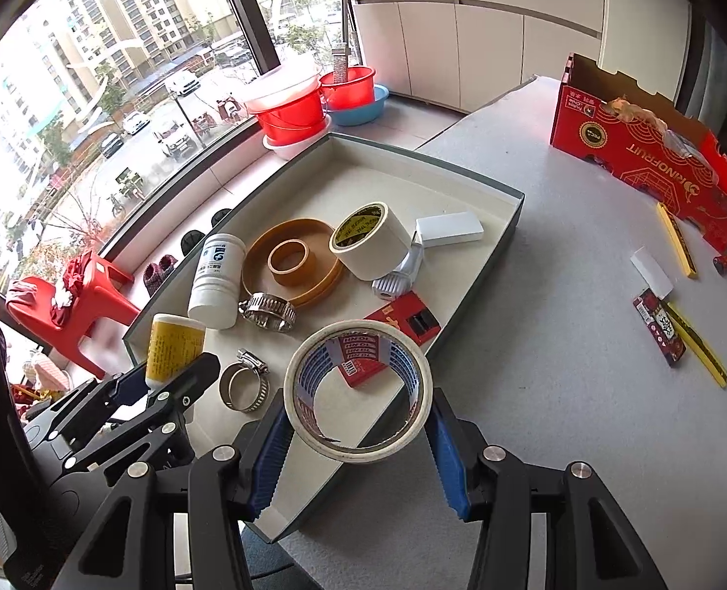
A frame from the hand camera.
how far is the point at (187, 324) from the point at (255, 428) in real life
3.8 inches.
how far is the point at (421, 370) from the point at (124, 183) in real life
63.0 inches.
how far is the point at (513, 208) from the point at (304, 389) in real life
8.2 inches.
Find the depth of the point at (124, 183).
41.1 inches.
whether the point at (304, 389) is farther from the viewer than the point at (370, 543)
Reply YES or NO.
NO.
